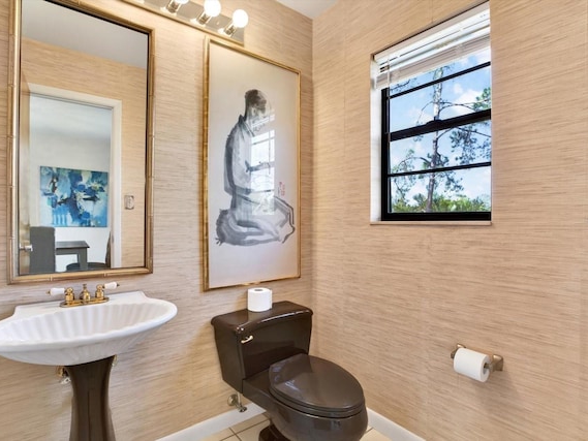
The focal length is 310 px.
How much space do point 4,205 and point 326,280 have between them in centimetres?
168

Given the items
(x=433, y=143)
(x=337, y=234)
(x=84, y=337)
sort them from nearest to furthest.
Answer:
(x=84, y=337)
(x=433, y=143)
(x=337, y=234)

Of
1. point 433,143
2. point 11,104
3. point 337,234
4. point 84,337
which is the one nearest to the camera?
point 84,337

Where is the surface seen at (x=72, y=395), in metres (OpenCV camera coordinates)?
(-0.88, 0.69, 1.22)

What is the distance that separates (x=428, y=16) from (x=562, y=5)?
0.55m

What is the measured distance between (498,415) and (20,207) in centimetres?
215

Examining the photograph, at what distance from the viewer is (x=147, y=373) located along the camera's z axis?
1512mm

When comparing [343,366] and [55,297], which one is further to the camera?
[343,366]

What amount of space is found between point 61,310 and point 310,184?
1.53 metres

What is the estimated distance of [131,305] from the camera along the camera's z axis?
1348mm

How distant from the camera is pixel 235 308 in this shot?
1.80 meters

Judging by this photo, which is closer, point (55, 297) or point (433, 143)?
point (55, 297)

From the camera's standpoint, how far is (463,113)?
154 centimetres

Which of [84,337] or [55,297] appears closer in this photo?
[84,337]

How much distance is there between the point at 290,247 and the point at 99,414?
126 cm

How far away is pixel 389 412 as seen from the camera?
1.69 meters

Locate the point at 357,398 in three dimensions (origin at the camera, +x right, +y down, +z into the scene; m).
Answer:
(0.26, 0.74, 1.28)

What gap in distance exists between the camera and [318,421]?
1.20 m

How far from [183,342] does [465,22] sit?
2085 millimetres

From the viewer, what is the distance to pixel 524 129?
1.22m

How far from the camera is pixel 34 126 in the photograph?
130 cm

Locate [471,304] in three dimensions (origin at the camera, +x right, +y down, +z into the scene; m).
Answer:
(0.79, 0.37, 1.37)

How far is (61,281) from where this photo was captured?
1323mm
